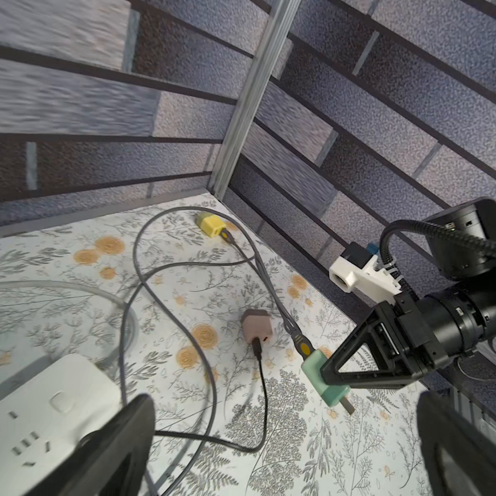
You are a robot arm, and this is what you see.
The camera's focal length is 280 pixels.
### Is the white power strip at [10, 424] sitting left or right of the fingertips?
left

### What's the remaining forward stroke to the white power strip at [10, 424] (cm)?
8

